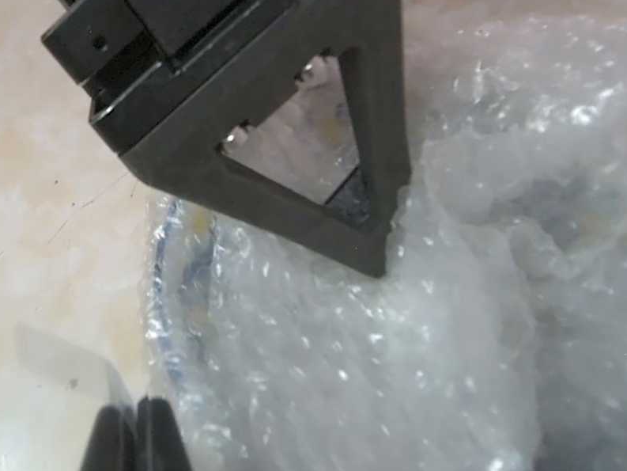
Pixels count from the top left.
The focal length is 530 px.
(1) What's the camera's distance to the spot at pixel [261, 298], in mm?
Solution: Roughly 142mm.
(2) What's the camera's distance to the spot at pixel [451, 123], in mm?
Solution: Roughly 153mm.
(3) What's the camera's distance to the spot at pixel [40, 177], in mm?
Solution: Roughly 242mm.
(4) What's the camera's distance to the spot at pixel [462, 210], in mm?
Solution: Roughly 147mm.
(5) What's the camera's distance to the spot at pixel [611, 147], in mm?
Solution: Roughly 147mm.
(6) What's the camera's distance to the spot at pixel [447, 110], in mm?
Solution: Roughly 154mm.
